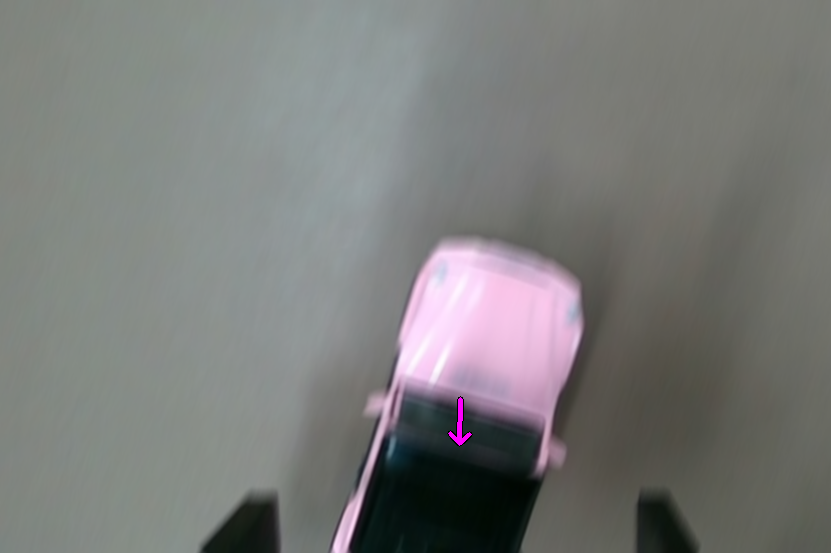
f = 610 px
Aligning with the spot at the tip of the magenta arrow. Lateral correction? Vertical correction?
Right 0.0 inches, up 0.8 inches.
